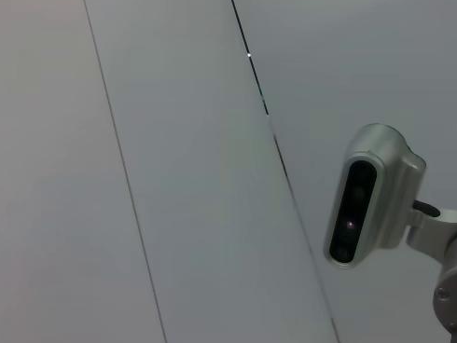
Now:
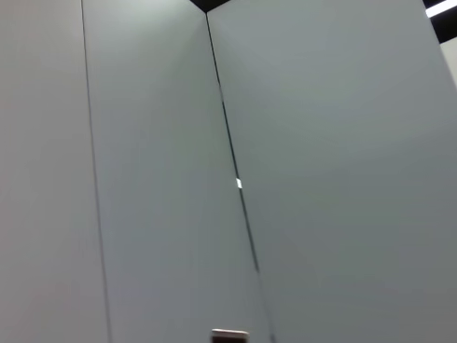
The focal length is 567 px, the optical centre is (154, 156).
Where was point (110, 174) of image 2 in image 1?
[122, 63]
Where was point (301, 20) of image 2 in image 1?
out of view
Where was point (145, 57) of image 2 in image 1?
out of view
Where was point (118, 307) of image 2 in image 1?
[157, 200]
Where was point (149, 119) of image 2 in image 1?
out of view
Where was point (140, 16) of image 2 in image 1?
out of view
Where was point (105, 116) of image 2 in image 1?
out of view
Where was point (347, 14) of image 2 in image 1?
out of view
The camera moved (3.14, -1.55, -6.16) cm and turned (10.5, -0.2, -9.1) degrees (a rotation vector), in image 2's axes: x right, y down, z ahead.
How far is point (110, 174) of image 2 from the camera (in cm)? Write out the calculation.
In image 1: (122, 63)
Lens distortion: small
Corrected for the turn = (122, 63) rotated by (-10.5, 0.2, 9.1) degrees = (131, 164)
Shift in x = 131 - 110 = 21 px
Pixels from centre = 131 - 154 = -23 px
Depth = (focal length * move right - pixels from centre * move ahead) / shift = (567 * 3.14 - (-23) * (-6.16)) / 21 = (1780.38 - 141.68) / 21 = 1638.7 / 21 = 78.0 cm
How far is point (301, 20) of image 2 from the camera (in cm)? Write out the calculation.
In image 1: out of view, so can't triangulate
Estimated depth ≈ 113.8 cm
